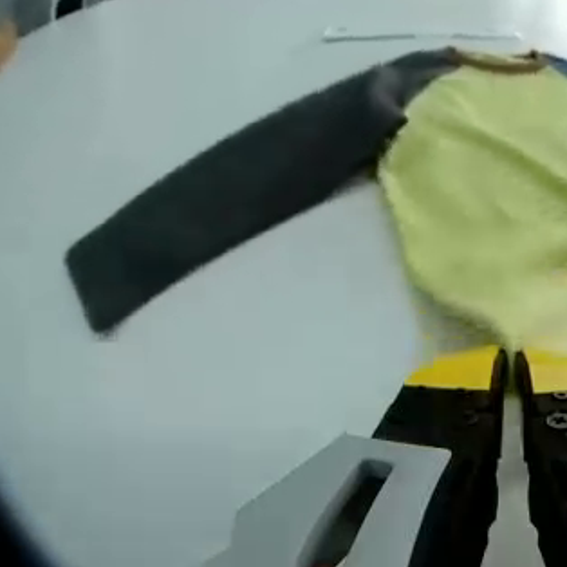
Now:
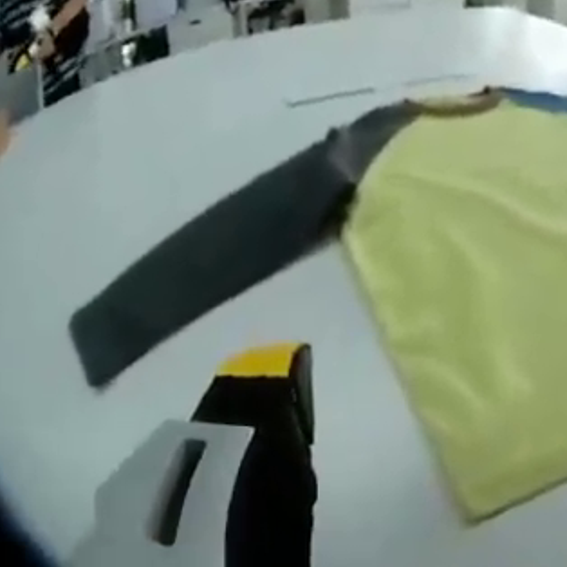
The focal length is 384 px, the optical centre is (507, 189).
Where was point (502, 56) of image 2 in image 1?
[542, 24]
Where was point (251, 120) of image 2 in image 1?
[283, 45]
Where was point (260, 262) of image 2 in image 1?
[287, 192]
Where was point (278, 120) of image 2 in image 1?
[312, 49]
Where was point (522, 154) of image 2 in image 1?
[564, 121]
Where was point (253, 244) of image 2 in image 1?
[280, 172]
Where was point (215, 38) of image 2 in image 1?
out of view
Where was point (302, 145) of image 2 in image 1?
[337, 77]
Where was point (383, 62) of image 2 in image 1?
[423, 8]
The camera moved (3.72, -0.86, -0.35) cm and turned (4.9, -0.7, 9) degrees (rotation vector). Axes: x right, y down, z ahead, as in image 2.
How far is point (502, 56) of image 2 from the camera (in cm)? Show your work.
Same point in image 1: (542, 24)
Lens distortion: too large to triangulate
Depth ≈ 68.1 cm
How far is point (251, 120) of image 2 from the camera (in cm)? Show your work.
Same point in image 1: (283, 45)
Lens distortion: too large to triangulate
Depth ≈ 41.5 cm
